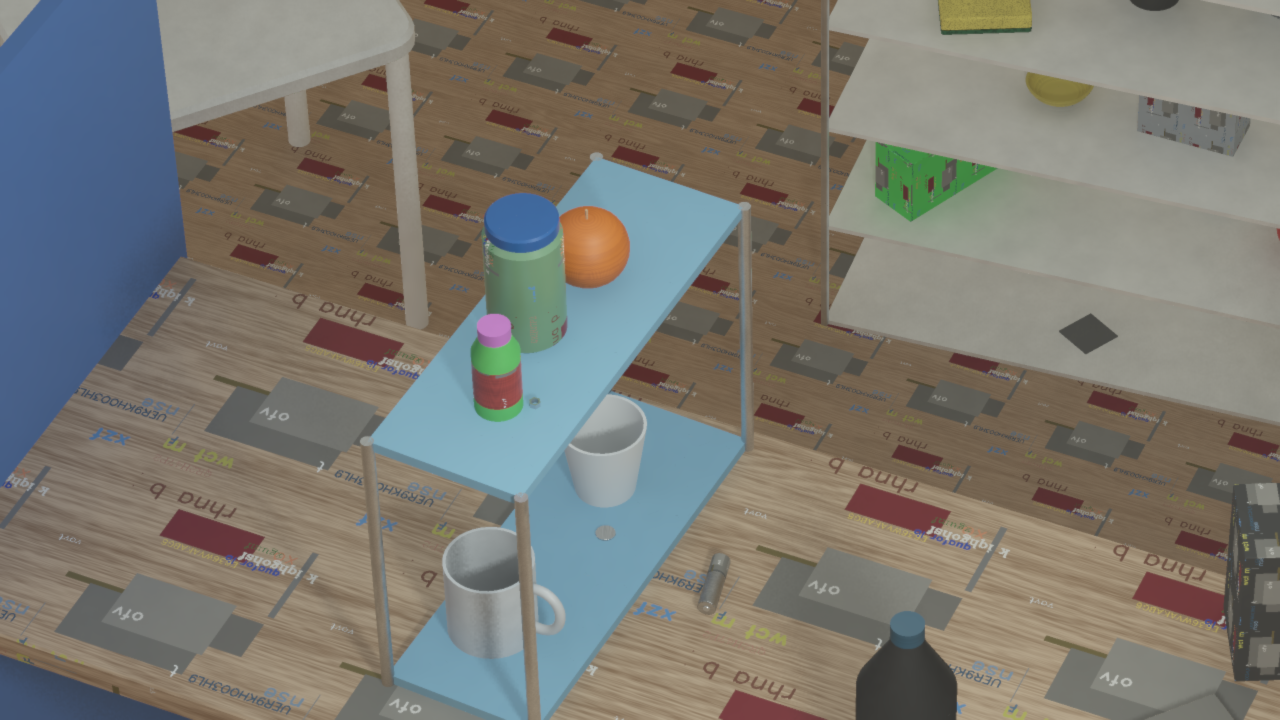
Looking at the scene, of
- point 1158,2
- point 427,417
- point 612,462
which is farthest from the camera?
point 1158,2

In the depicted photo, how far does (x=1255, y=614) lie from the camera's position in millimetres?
4506

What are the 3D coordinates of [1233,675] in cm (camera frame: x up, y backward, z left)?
(-29.3, -457.5, -55.1)

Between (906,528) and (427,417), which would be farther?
(906,528)

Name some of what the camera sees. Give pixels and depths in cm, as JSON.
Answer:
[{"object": "mug", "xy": [490, 594], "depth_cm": 453.9}, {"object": "cup", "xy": [608, 453], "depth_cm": 467.5}]

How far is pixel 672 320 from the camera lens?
6020 mm

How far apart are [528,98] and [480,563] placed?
1.78 meters

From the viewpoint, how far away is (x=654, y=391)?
5930 mm

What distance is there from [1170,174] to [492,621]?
4.755 feet

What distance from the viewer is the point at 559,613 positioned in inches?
179.52

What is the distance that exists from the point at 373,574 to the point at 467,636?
0.464 ft

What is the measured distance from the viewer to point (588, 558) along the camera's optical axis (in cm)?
469.0

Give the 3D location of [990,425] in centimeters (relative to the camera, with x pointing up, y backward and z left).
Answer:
(-7.8, -587.3, -41.8)

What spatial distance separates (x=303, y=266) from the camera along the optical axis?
6.11m

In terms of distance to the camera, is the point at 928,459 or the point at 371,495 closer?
the point at 371,495

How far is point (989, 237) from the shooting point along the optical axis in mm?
5875

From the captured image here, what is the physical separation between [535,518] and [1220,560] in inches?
48.97

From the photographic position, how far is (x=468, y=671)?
15.052 ft
